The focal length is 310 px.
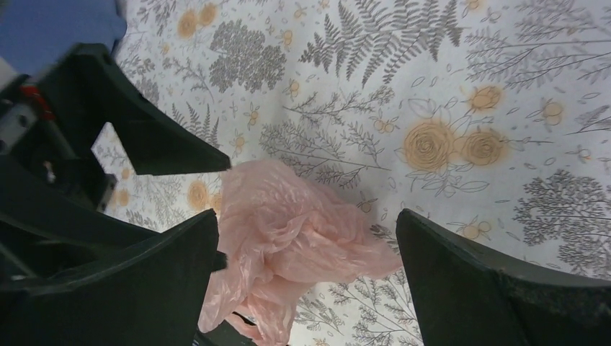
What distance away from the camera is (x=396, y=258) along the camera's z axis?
24.9cm

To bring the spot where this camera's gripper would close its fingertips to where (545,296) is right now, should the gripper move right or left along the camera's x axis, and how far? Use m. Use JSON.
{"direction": "right", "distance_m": 0.043}

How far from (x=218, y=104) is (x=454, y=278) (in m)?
0.361

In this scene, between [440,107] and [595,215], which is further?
[440,107]

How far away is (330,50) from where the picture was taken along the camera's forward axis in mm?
315

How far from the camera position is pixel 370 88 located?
29.2 cm

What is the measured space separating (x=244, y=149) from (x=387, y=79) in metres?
0.180

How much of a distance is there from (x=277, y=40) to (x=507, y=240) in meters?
0.297

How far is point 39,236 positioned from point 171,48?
14.97 inches

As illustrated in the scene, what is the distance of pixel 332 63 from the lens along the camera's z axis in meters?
0.313

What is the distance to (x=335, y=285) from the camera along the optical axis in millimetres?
305

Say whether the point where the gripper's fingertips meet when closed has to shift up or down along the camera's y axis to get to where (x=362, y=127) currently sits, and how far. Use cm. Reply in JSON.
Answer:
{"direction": "up", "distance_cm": 6.5}

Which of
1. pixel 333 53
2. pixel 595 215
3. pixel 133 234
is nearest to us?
pixel 133 234

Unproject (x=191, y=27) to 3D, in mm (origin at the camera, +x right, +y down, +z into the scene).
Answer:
(-161, -204, 424)

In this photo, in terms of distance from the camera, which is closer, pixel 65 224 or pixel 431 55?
pixel 65 224

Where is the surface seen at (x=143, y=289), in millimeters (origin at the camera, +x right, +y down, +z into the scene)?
(-44, 30, 82)

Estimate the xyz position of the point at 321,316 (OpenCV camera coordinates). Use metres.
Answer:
(0.013, 0.140, 0.312)

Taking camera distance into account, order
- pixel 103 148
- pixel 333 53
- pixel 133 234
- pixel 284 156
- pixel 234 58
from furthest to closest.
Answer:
pixel 103 148 > pixel 234 58 > pixel 284 156 > pixel 333 53 > pixel 133 234

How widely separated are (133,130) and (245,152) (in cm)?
15.6

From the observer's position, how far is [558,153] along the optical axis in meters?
0.220

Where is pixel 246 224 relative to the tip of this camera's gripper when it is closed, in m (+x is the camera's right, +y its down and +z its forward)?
(-0.047, 0.019, 0.092)

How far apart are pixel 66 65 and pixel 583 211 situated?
343 mm

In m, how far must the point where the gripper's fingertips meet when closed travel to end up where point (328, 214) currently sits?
0.097

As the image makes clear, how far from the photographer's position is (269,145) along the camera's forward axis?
13.81 inches

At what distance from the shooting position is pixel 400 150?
276 millimetres

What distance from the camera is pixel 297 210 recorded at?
0.237m

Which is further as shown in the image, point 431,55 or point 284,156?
point 284,156
